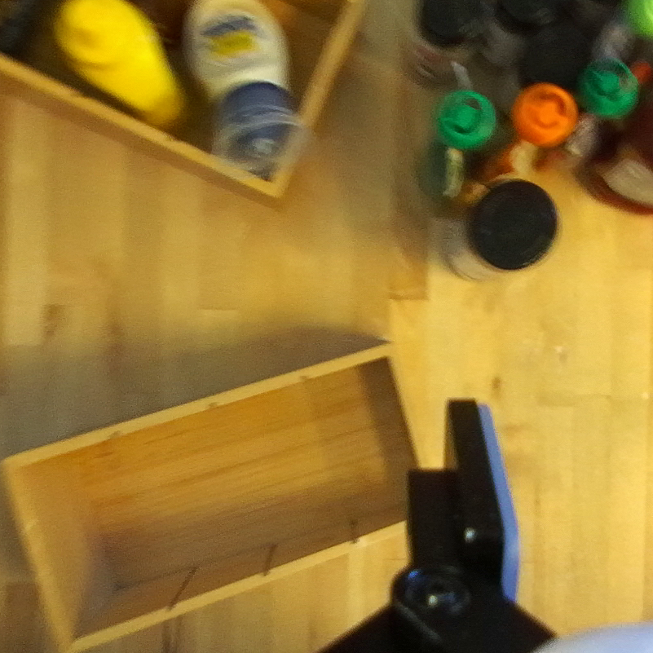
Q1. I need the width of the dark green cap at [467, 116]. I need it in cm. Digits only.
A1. 3.3

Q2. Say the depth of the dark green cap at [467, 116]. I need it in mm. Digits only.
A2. 477

